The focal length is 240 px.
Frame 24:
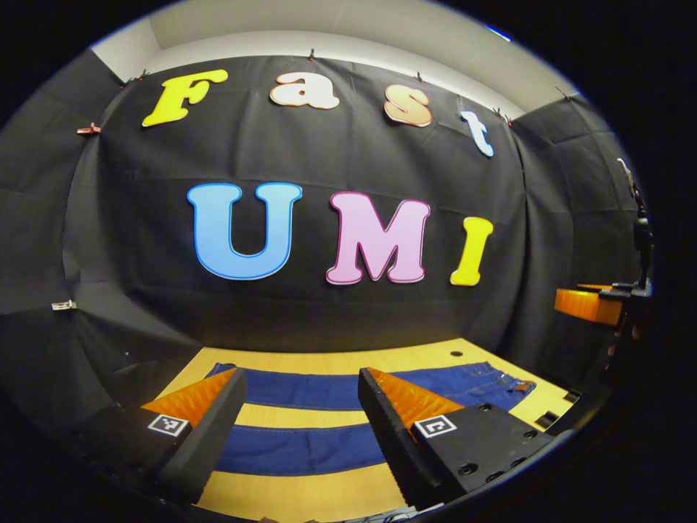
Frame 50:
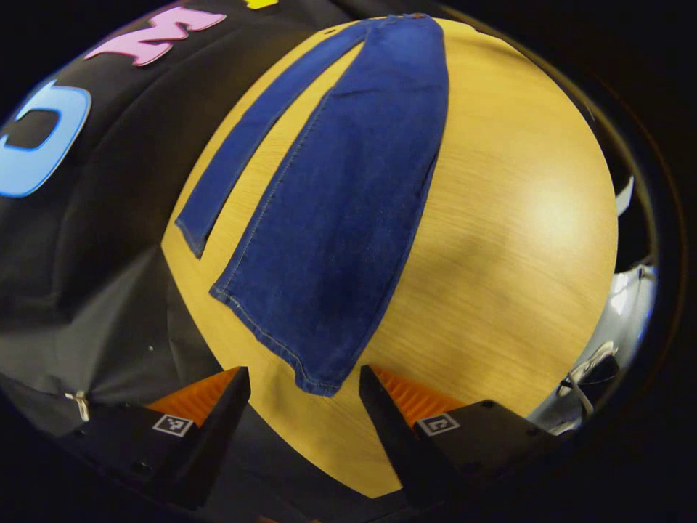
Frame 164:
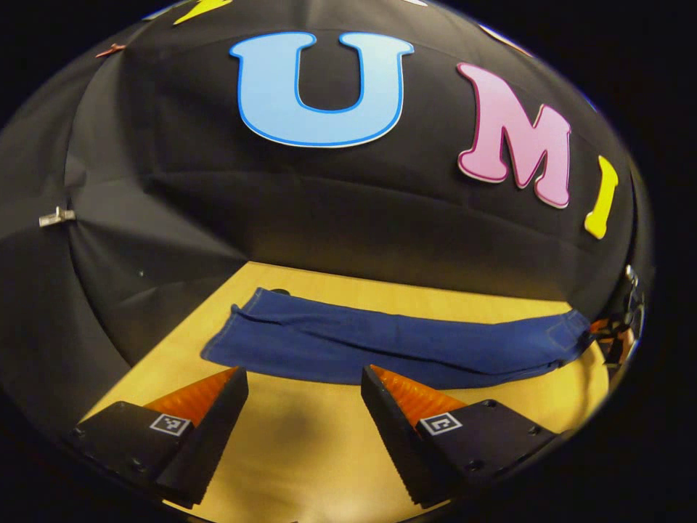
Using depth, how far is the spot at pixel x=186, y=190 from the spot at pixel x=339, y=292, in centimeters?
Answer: 43.6 cm
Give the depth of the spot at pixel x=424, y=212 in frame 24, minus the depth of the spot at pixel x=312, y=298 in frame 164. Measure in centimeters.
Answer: 30.5 cm
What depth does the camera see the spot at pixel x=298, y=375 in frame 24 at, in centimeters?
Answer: 63.3 cm
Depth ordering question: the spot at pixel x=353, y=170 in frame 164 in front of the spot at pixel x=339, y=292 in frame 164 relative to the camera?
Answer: yes
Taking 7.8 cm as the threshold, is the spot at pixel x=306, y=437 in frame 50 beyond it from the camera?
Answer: yes
